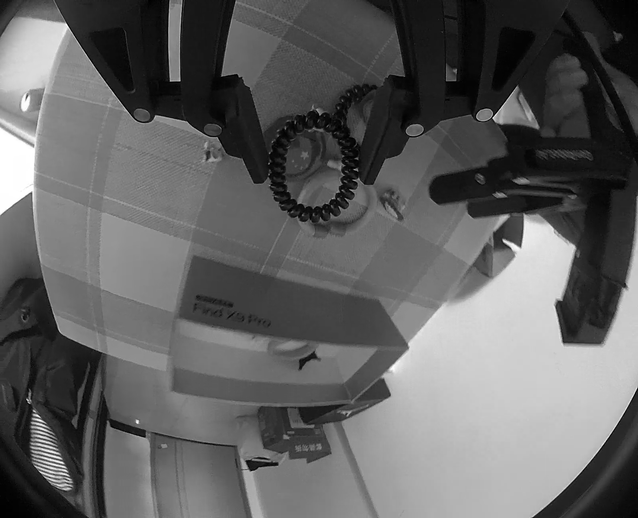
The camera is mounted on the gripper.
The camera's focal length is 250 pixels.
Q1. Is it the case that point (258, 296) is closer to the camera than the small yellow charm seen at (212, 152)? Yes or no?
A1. No

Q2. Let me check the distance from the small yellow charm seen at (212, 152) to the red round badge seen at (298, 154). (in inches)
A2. Roughly 2.0 inches

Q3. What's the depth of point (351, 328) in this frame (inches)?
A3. Roughly 6.9 inches

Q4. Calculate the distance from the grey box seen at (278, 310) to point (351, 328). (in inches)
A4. Roughly 2.3 inches

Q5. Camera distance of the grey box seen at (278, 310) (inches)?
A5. Roughly 6.2 inches

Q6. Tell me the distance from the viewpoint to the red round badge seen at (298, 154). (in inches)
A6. Roughly 5.6 inches

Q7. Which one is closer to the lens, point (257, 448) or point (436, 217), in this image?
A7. Point (436, 217)

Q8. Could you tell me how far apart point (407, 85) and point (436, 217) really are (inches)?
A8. Roughly 6.5 inches

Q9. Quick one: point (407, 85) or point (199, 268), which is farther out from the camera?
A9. Point (199, 268)

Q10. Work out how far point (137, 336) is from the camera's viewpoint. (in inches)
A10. Roughly 7.3 inches

